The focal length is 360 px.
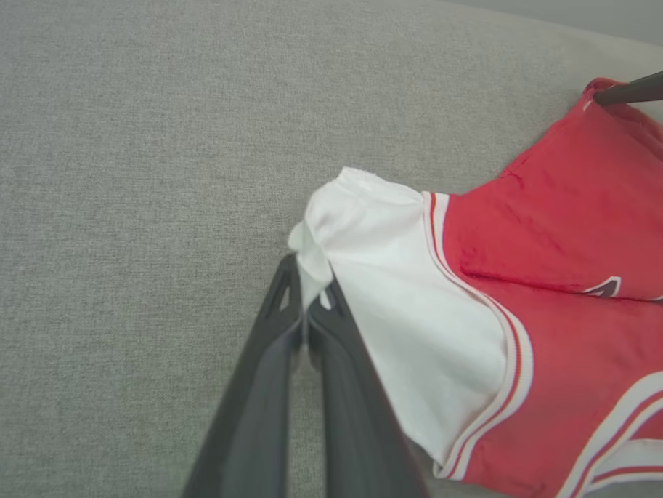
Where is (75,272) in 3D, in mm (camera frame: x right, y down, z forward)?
(-120, 11, 152)

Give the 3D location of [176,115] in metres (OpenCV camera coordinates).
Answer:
(-0.093, -0.081, 0.202)

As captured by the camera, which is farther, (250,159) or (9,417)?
(250,159)

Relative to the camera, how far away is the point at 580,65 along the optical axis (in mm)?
355

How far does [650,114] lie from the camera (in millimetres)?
334

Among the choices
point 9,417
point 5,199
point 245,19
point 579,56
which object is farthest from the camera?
point 579,56

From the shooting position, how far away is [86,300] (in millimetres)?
150

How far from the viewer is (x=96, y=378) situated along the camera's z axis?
0.461 feet

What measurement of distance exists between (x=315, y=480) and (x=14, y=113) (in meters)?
0.250

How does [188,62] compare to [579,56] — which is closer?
[188,62]

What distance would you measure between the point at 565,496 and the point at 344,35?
12.70 inches

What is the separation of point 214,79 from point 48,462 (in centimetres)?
22.2

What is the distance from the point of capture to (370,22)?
0.299m

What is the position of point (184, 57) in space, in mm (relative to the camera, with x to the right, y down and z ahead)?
(-99, -130, 225)

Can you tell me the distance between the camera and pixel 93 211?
165 millimetres

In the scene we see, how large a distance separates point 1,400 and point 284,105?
212 mm

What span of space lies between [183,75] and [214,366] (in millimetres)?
182

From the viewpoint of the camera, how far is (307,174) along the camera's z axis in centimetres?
20.7

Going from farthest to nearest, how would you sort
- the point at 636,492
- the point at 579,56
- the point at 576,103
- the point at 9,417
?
the point at 579,56 → the point at 576,103 → the point at 636,492 → the point at 9,417

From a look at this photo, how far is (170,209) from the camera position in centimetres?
17.7

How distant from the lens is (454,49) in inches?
12.12

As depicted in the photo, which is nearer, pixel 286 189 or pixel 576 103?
pixel 286 189

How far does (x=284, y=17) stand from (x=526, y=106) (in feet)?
0.670
